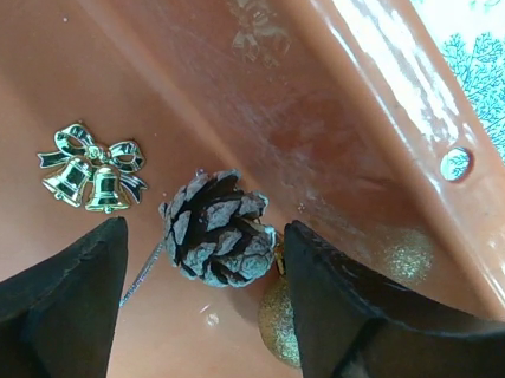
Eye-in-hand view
In this photo, which way should my eyes move to go from the gold ball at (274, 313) to the gold bow, right or left?
Answer: left
Would the centre of the photo get closer to the gold bow if the gold bow were nudged slightly leftward?
Answer: no
If you rotated this photo by 180 degrees, would the gold ball be the higher of the two, compared with the gold bow?
Answer: yes
Taking the top-left corner as the origin, which would have the maximum y pixel coordinate, the gold ball or the pine cone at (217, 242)?
Answer: the gold ball
If a waterline drawn on the image rose steadily from its bottom edge, which of the gold bow or the pine cone would it reach last?
Answer: the gold bow
